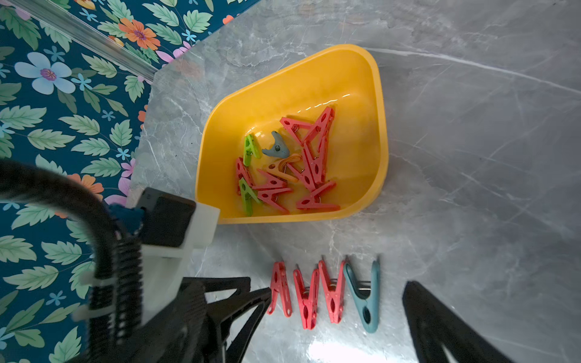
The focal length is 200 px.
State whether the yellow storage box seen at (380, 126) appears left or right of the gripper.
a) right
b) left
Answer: a
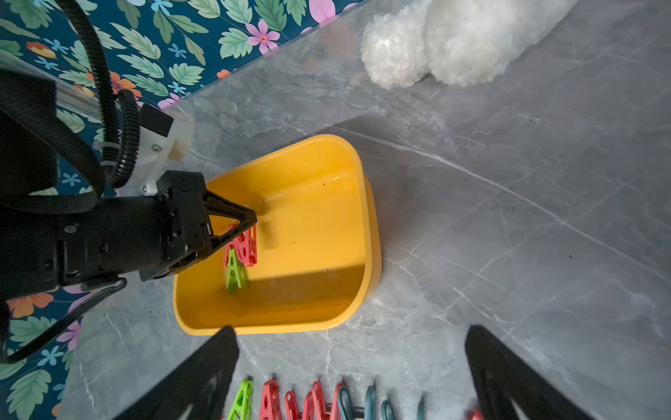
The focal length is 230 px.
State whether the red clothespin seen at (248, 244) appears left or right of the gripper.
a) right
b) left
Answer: b
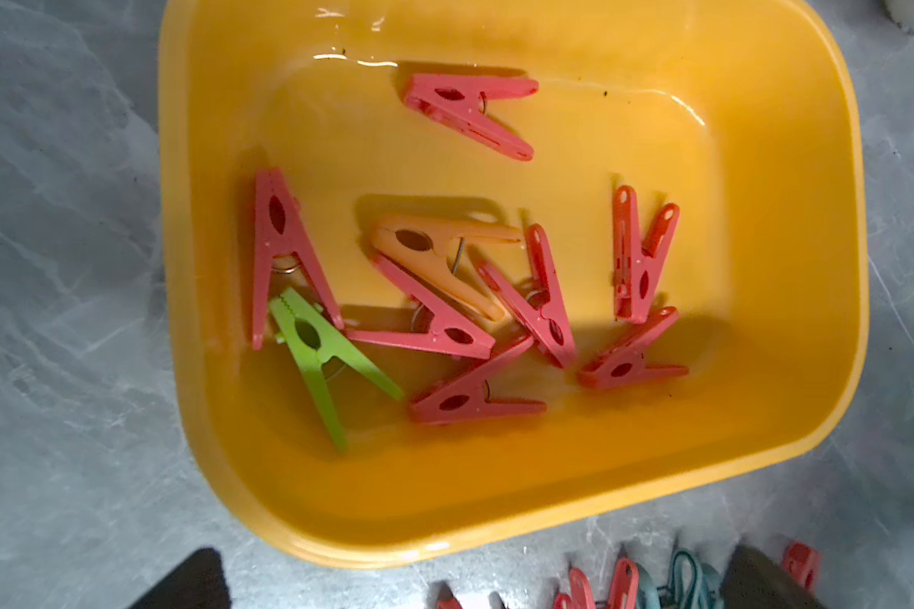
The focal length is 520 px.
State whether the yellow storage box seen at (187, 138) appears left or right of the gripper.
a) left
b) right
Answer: a
